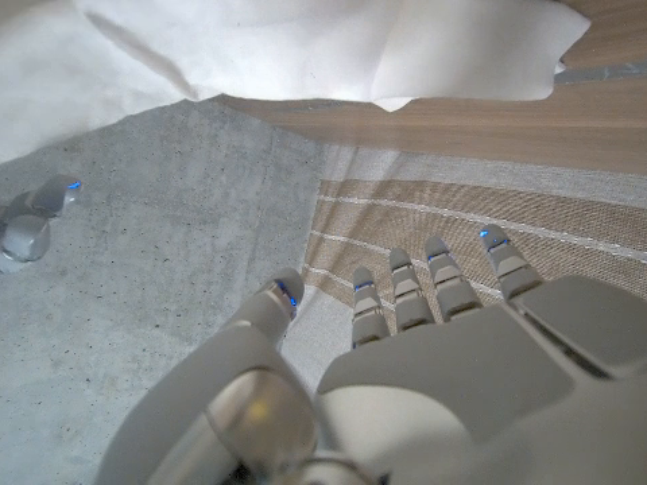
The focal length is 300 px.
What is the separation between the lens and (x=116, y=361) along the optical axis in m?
0.862

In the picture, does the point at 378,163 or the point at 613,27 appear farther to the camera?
the point at 378,163

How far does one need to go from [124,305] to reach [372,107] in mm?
783

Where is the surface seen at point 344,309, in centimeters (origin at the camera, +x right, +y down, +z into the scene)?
(6.2, 17.0, 82.6)

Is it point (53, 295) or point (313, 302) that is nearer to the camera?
point (53, 295)

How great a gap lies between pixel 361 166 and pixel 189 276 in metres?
0.566

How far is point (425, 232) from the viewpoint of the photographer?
61.3cm

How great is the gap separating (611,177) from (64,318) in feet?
3.626

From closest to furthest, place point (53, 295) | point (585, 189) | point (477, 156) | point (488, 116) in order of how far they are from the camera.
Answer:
point (488, 116)
point (585, 189)
point (477, 156)
point (53, 295)

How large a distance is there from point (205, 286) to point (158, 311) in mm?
130

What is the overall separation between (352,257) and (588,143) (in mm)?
574

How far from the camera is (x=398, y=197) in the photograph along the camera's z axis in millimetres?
692

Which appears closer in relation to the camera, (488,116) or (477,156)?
(488,116)

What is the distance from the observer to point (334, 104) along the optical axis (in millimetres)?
472

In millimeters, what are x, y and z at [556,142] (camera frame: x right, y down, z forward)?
(274, -109, 327)

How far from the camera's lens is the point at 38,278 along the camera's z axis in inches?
29.18

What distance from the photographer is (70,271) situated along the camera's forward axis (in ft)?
2.513

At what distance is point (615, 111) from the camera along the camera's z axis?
223 mm

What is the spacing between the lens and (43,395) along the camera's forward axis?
0.800 meters

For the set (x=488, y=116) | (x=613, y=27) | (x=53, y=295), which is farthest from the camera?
(x=53, y=295)

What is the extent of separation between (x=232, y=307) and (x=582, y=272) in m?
0.903

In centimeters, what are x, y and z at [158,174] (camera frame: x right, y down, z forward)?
(-40.4, -15.5, 80.4)

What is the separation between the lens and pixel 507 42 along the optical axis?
0.173 meters
